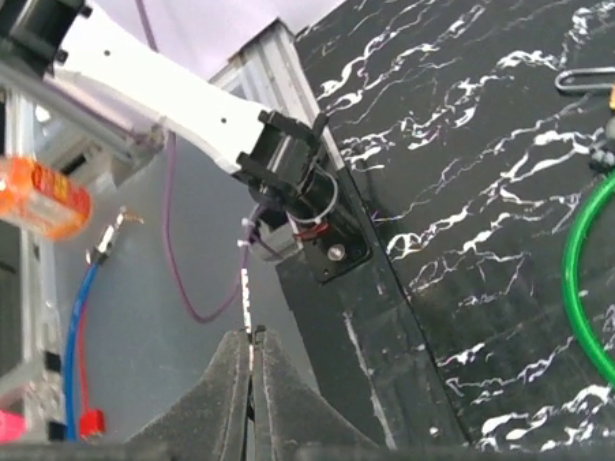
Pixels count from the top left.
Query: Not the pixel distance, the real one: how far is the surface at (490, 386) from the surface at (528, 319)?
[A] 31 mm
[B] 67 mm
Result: B
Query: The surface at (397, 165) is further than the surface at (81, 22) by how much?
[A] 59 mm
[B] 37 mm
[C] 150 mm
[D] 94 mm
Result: C
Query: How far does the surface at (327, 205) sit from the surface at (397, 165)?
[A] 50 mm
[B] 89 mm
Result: B
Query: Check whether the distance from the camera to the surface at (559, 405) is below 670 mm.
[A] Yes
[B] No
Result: A
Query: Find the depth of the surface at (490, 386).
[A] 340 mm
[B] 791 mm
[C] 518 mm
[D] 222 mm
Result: C
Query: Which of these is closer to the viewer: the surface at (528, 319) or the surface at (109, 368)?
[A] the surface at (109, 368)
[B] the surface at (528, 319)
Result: B
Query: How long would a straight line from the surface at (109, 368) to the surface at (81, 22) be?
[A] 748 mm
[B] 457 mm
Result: B
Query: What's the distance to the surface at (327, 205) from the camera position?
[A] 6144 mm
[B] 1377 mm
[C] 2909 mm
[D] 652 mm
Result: D
